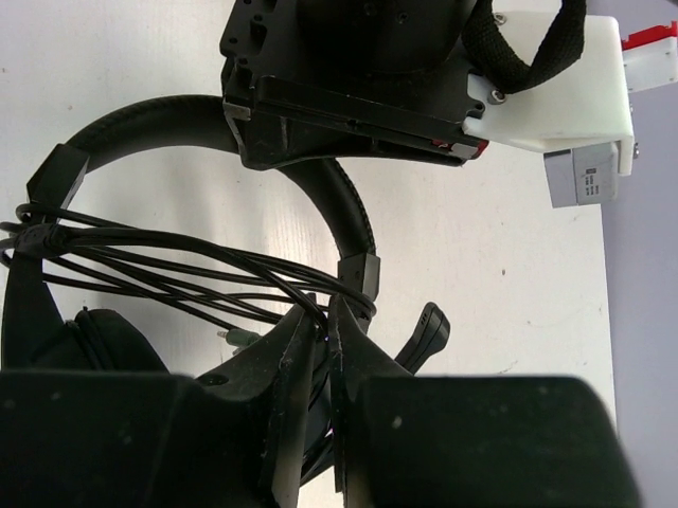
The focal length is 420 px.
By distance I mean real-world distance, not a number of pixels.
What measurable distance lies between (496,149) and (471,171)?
0.168 ft

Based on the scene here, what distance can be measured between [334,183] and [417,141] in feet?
0.237

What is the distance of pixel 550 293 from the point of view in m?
0.515

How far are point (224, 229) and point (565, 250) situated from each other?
1.438 feet

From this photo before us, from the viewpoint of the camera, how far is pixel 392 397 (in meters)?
0.038

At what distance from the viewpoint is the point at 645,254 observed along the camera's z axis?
0.544 m

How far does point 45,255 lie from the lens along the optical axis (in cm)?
14.5

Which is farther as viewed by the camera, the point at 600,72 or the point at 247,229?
the point at 247,229

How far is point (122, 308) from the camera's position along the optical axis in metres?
0.278

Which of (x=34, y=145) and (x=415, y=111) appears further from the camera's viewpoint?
(x=34, y=145)

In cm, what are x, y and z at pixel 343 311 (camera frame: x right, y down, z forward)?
(0.1, 1.6, 12.6)

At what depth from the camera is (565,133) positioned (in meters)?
0.140

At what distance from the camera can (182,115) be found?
0.604 feet

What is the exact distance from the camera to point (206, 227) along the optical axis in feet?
1.013

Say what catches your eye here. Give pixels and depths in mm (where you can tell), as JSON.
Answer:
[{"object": "band", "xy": [339, 202]}, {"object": "boom mic", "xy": [424, 337], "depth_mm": 174}]

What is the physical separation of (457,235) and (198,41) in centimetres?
29.9

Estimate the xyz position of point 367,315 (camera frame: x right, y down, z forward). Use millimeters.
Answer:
(14, 29, 215)

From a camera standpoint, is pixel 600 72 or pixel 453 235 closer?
pixel 600 72
